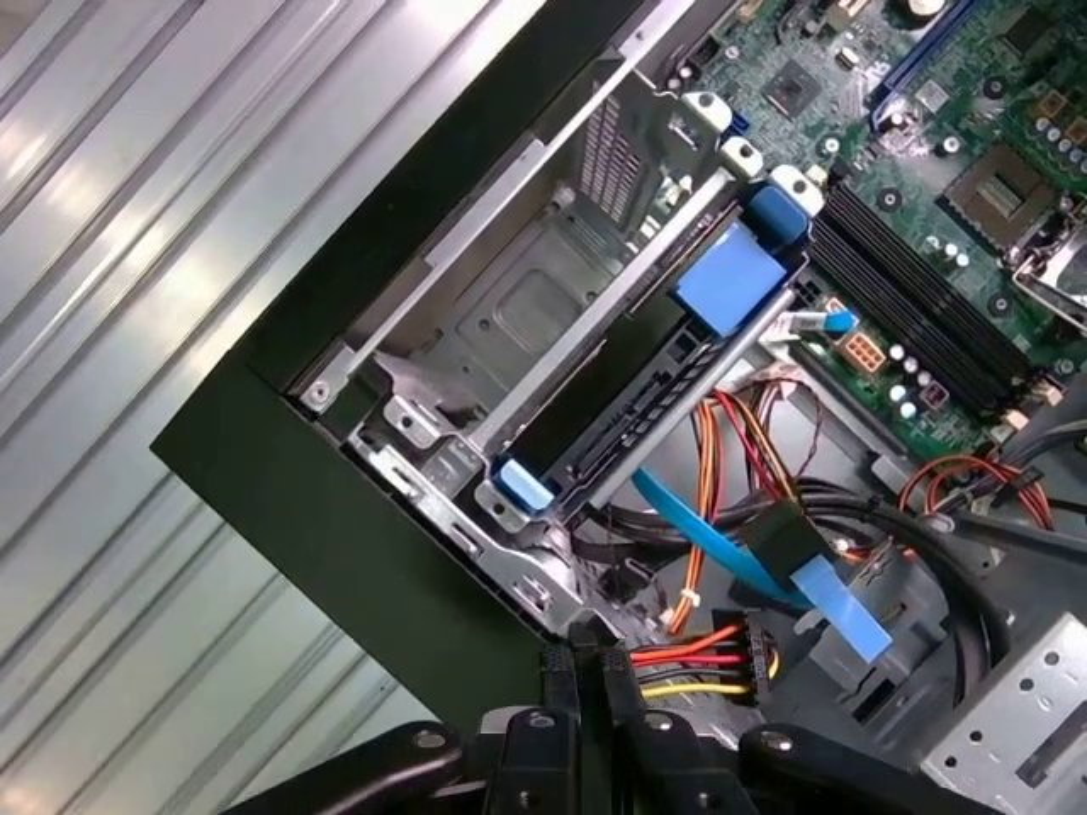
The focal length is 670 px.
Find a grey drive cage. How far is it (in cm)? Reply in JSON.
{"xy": [510, 308], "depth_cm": 34.5}
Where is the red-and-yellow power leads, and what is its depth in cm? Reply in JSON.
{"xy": [680, 652], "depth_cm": 16.9}
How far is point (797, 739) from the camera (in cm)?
10.9
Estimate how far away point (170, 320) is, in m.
0.35
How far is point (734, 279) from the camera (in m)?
0.19
